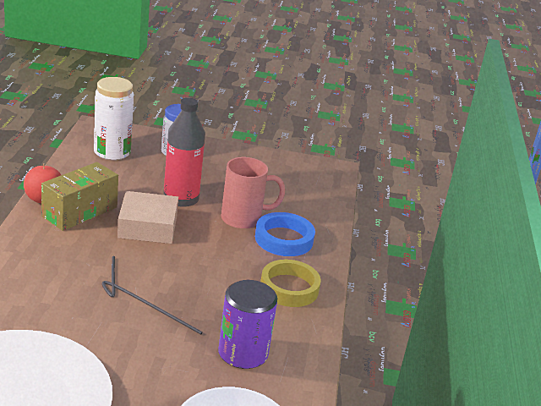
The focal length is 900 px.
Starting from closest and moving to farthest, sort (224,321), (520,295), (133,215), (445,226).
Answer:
(520,295) < (224,321) < (133,215) < (445,226)

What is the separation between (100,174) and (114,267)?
0.647ft

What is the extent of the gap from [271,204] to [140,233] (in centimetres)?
25.0

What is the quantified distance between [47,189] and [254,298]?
46.4 centimetres

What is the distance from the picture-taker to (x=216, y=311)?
1392 millimetres

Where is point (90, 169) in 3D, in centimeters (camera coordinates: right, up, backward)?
(-31.7, 5.9, -157.4)

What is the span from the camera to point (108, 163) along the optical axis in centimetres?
173.7

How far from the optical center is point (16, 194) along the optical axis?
276.8 cm

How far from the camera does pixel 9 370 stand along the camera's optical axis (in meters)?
1.220

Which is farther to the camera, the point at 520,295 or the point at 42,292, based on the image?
the point at 42,292

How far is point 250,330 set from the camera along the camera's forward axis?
1.247 metres

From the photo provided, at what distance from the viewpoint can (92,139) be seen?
71.35 inches

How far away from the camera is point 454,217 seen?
174.2 centimetres

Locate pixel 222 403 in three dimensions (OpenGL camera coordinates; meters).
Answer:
(-0.063, -0.265, -1.187)

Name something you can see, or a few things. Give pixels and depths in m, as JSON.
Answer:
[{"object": "bottle", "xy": [184, 155], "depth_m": 1.582}, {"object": "jar", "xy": [113, 118], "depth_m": 1.696}]

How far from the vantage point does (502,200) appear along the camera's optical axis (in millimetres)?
1327

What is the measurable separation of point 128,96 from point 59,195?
0.946 feet

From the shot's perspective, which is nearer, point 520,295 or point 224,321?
point 520,295
